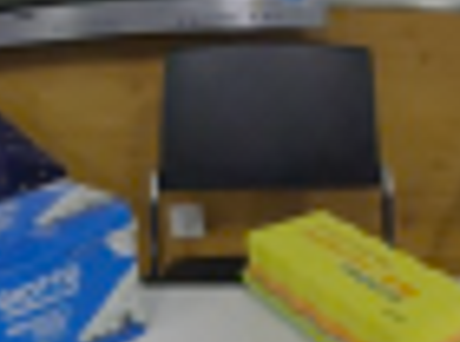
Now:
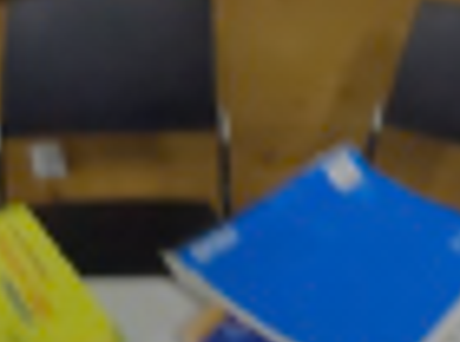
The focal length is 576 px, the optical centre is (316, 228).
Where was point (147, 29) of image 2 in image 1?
[312, 87]
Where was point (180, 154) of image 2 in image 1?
hidden
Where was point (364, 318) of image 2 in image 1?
out of view
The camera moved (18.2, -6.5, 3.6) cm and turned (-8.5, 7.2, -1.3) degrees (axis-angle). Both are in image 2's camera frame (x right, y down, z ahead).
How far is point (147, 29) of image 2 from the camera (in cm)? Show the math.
Match in image 1: (312, 87)
Lens distortion: too large to triangulate
Estimated depth: about 101.1 cm
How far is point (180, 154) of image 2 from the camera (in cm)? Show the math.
Match in image 1: hidden, so can't triangulate
Estimated depth: about 146.8 cm
